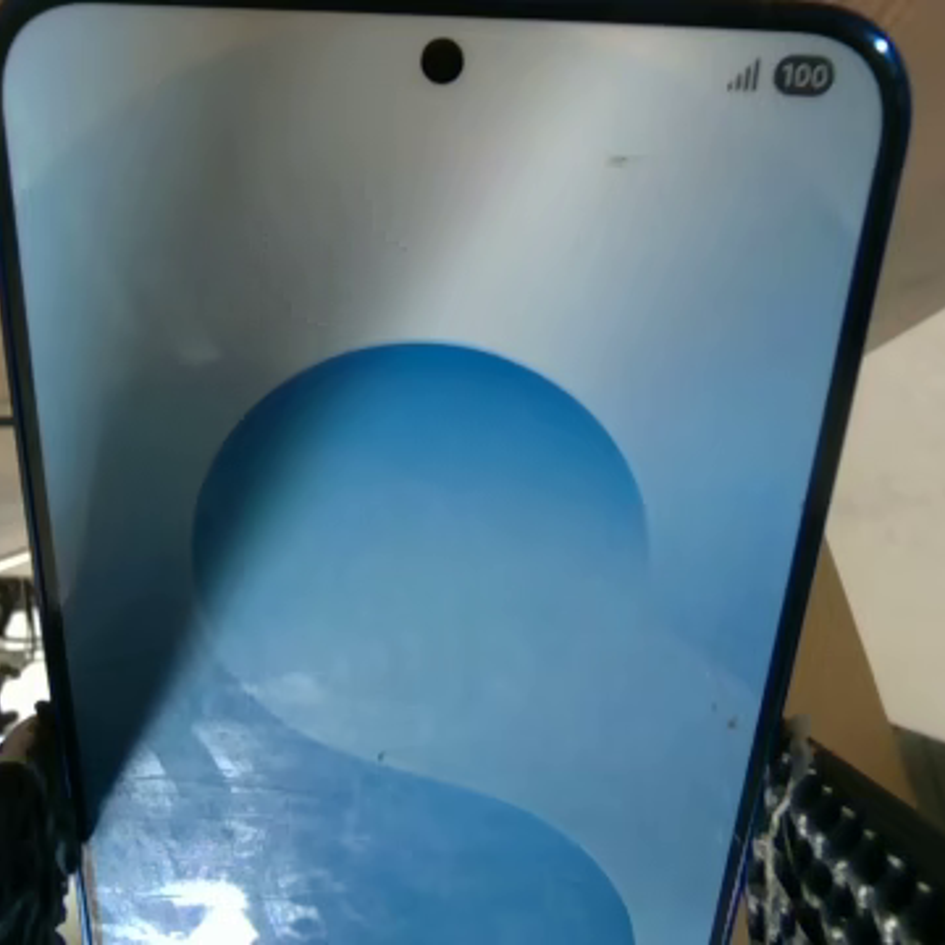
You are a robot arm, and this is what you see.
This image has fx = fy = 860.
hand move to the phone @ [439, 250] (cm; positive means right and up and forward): [0.3, 5.8, 0.1]
